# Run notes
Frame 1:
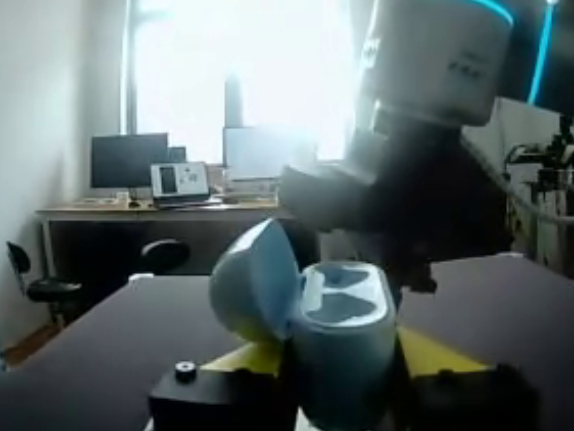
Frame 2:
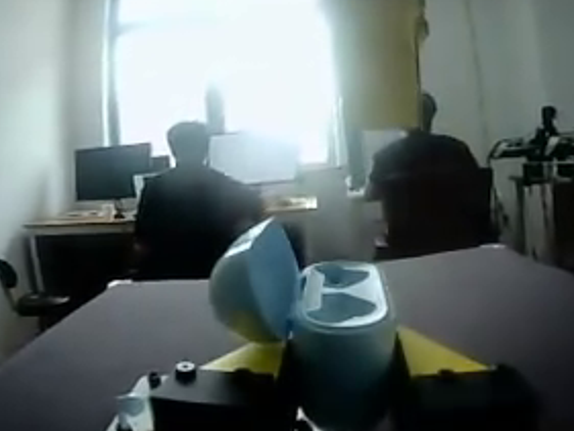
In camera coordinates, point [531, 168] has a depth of 1.9 m.
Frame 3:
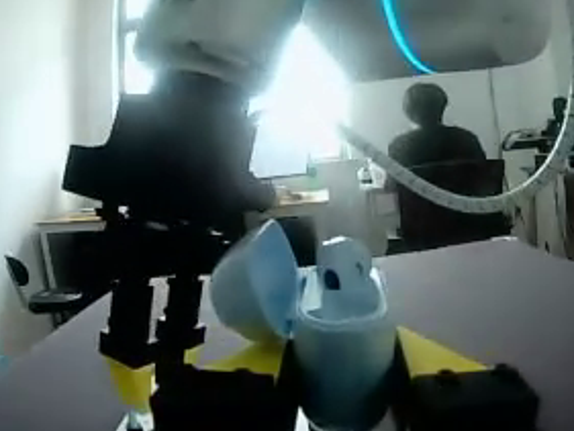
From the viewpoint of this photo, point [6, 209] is 2.0 m away.
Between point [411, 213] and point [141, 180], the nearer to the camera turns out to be point [141, 180].
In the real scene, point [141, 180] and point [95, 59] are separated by 3.0 m, point to point.
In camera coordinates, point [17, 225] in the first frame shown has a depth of 2.0 m.
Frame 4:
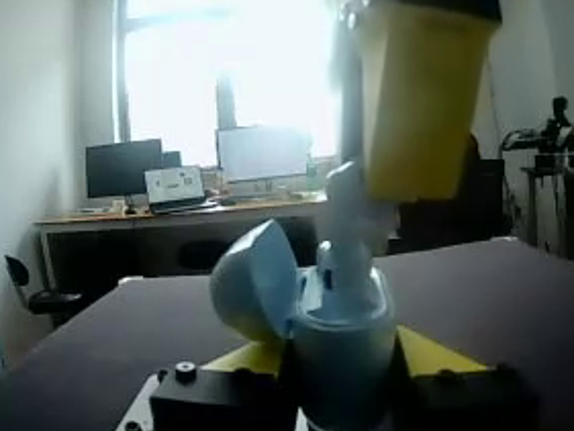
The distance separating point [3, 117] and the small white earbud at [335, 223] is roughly 2.5 m.
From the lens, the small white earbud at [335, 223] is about 0.1 m away.
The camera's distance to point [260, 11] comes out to 2.6 m.
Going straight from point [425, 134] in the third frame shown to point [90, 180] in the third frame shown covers 1.6 m.
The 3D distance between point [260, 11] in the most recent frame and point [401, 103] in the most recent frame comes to 2.8 m.
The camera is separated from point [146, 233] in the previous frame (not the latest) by 0.2 m.
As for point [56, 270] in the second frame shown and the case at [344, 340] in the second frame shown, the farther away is point [56, 270] in the second frame shown.
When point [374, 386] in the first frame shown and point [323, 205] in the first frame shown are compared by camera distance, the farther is point [323, 205] in the first frame shown.
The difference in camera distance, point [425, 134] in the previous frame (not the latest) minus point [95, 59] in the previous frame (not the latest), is -1.1 m.
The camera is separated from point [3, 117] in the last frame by 2.0 m.
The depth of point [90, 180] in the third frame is 0.2 m.
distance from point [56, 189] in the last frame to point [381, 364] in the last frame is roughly 2.8 m
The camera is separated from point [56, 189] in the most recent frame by 2.4 m.
